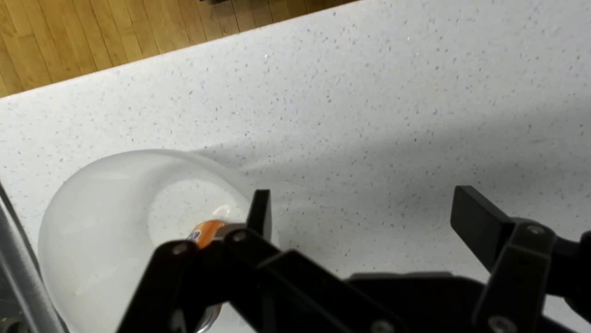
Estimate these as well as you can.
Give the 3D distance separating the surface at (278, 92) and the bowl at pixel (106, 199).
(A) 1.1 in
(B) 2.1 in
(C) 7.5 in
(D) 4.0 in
C
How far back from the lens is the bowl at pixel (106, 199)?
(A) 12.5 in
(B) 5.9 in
A
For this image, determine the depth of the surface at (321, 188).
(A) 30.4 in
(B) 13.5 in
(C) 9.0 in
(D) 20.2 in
B
